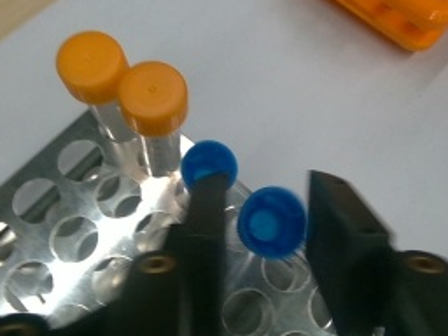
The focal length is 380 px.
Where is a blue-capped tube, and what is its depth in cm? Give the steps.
Location: (270, 223)
Edge pixels: (271, 186), (271, 258)
Span in pixels = 258 − 186 = 72 px
Physical span ≈ 1.6 cm
Depth = focal length × physical span ÷ span in pixels = 380 × 1.6 ÷ 72 = 8.4 cm
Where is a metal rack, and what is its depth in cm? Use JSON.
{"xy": [79, 231], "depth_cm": 15.0}
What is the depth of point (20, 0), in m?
0.302
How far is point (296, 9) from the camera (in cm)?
28.1
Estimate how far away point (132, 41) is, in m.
0.267
